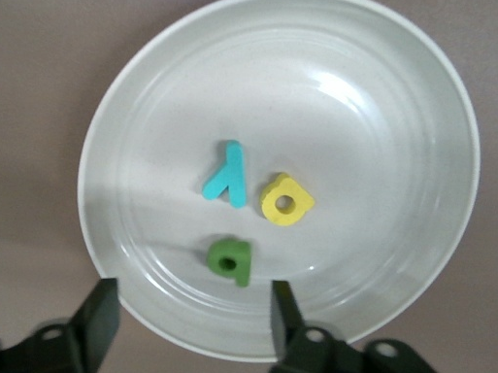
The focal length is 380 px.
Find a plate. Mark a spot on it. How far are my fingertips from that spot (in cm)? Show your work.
Where the fingertips would meet: at (197, 297), depth ≈ 16.4 cm
Plate: at (337, 96), depth ≈ 18.9 cm
Forward = object depth − fingertip depth = 18.9 − 16.4 = 2.5 cm
Right of the fingertips ≈ 6.9 cm
Down from the fingertips ≈ -9.2 cm
Distance = √(forward² + right² + down²) = √(2.5² + 6.9² + (-9.2)²) = 11.8 cm
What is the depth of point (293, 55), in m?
0.180
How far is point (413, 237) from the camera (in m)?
0.210
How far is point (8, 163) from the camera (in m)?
0.193
